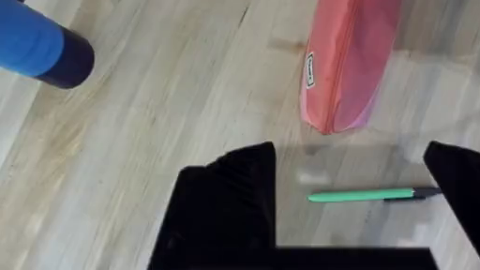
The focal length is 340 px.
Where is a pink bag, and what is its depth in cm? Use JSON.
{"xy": [357, 12], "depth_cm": 33.3}
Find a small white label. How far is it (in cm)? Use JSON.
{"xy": [309, 57], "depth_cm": 37.4}
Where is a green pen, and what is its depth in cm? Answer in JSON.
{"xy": [416, 193], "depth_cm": 37.3}
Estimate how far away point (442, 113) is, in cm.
39.0
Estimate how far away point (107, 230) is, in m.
0.42
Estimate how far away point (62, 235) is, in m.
0.43
